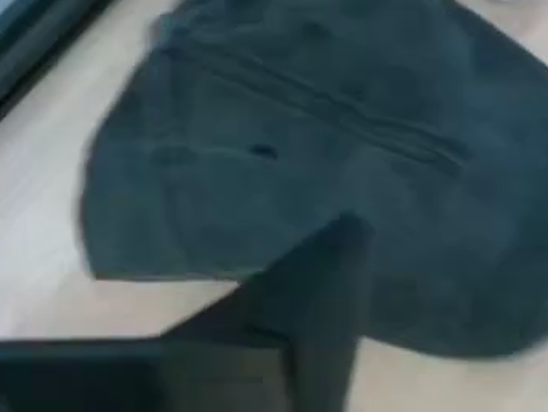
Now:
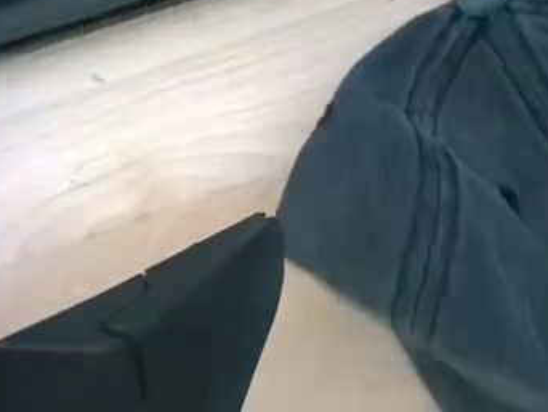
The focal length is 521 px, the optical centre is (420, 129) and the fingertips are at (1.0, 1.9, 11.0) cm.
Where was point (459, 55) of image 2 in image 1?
[170, 80]
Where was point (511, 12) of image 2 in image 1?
[185, 32]
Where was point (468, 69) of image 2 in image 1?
[182, 80]
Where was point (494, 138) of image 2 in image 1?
[239, 118]
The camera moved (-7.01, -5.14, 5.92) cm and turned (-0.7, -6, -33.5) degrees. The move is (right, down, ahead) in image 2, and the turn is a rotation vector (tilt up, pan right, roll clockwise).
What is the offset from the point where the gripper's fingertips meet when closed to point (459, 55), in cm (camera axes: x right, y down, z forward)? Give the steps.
Match in image 1: (170, 80)
Lens distortion: small
Corrected for the turn = (170, 80) rotated by (0.7, 6, 33.5) degrees = (297, -34)
Parallax in x = 297 - 459 = -162 px
Pixels from centre = 297 - 420 = -123 px
Depth = (focal length * move right - pixels from centre * move ahead) / parallax = (521 * (-7.01) - (-123) * 5.92) / (-162) = (-3652.21 - (-728.16)) / (-162) = -2924.05 / (-162) = 18.0 cm
Right of the camera = (x - centre x) * depth / focal length = (459 - 420) * 18.0 / 521 = 1.3 cm
Down from the camera = (y - centre y) * depth / focal length = (55 - 129) * 18.0 / 521 = -2.6 cm
Offset = (right, down, depth) - fingertips = (1.3, -2.6, 18.0) - (1.0, 1.9, 11.0) = (0.3, -4.5, 7.0) cm
Is that point where the fingertips would close? no
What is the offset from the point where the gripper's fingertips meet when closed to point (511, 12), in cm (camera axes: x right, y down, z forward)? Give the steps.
Match in image 1: (185, 32)
Lens distortion: small
Corrected for the turn = (185, 32) rotated by (0.7, 6, 33.5) degrees = (334, -66)
Parallax in x = 334 - 511 = -177 px
Pixels from centre = 334 - 420 = -86 px
Depth = (focal length * move right - pixels from centre * move ahead) / parallax = (521 * (-7.01) - (-86) * 5.92) / (-177) = (-3652.21 - (-509.12)) / (-177) = -3143.09 / (-177) = 17.8 cm
Right of the camera = (x - centre x) * depth / focal length = (511 - 420) * 17.8 / 521 = 3.1 cm
Down from the camera = (y - centre y) * depth / focal length = (12 - 129) * 17.8 / 521 = -4.0 cm
Offset = (right, down, depth) - fingertips = (3.1, -4.0, 17.8) - (1.0, 1.9, 11.0) = (2.1, -5.9, 6.8) cm
Is that point where the fingertips would close? no
